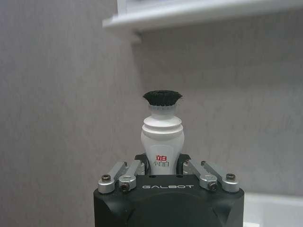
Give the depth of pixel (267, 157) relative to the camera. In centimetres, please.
Depth: 39 cm.
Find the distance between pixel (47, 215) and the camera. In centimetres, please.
Depth: 60 cm.
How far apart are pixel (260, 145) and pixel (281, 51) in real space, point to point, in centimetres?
Roughly 19 cm in a straight line.
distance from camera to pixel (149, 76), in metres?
0.43 m from the camera.
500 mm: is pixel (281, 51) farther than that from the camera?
no
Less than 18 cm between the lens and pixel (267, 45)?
no
